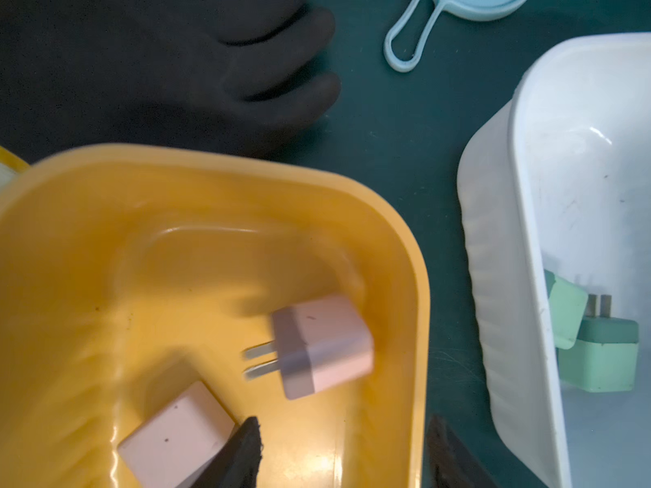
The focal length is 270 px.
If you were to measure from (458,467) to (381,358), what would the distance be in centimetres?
7.4

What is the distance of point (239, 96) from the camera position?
14.6 centimetres

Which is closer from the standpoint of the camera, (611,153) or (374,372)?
(374,372)

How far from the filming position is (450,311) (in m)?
0.18

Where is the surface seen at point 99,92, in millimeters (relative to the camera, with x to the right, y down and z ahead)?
(-103, -64, 137)

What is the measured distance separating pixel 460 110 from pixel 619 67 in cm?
8.0

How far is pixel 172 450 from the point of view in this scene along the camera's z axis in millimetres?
130

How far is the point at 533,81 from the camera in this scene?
0.12m

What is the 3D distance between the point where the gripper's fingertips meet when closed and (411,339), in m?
0.04

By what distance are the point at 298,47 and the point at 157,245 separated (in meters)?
0.13

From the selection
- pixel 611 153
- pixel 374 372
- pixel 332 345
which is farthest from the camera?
pixel 611 153

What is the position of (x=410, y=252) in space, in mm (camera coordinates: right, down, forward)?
(35, 4, 109)

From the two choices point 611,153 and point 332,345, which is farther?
point 611,153

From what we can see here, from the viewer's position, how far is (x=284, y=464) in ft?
0.52

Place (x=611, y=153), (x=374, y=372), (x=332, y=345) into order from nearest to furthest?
(x=332, y=345)
(x=374, y=372)
(x=611, y=153)

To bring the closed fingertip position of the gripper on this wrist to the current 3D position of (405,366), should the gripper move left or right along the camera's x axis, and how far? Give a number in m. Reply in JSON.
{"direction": "right", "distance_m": 0.028}

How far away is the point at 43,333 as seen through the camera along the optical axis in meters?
0.12

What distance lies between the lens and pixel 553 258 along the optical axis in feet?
0.61

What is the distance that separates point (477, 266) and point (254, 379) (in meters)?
0.15

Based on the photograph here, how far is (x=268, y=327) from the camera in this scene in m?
0.16

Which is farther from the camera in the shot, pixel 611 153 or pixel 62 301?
pixel 611 153

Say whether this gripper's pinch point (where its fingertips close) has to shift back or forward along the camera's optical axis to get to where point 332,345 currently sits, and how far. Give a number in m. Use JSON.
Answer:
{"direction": "forward", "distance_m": 0.031}

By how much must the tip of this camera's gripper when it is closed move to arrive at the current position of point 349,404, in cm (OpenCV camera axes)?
(0.8, 3.7, 7.2)

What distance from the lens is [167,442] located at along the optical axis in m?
0.13

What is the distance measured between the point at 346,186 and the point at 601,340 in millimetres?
195

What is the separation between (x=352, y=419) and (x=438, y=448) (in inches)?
4.06

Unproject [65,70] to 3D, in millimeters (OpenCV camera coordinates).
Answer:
(-114, -71, 133)
